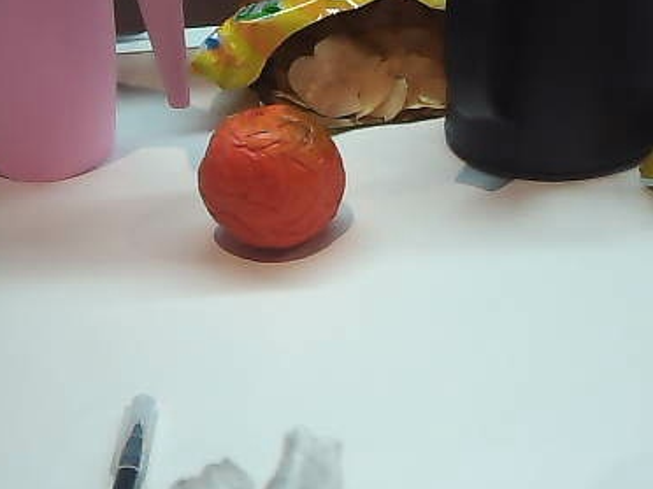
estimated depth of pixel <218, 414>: 319 millimeters
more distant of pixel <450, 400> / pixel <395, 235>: pixel <395, 235>
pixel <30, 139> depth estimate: 488 millimeters
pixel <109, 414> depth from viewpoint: 326 millimeters
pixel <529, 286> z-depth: 367 millimeters
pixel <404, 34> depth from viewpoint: 548 millimeters
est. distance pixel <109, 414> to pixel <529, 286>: 191 millimeters
